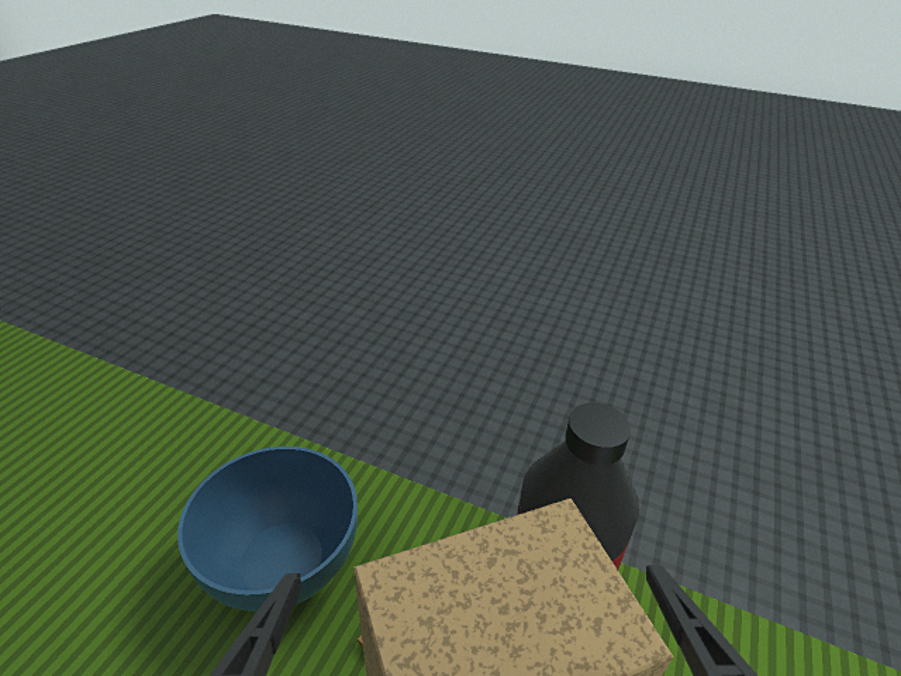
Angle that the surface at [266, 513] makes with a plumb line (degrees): 46
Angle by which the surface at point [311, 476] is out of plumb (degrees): 17
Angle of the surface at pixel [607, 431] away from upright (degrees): 90
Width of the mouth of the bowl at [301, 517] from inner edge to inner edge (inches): 4.3
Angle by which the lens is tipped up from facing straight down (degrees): 52
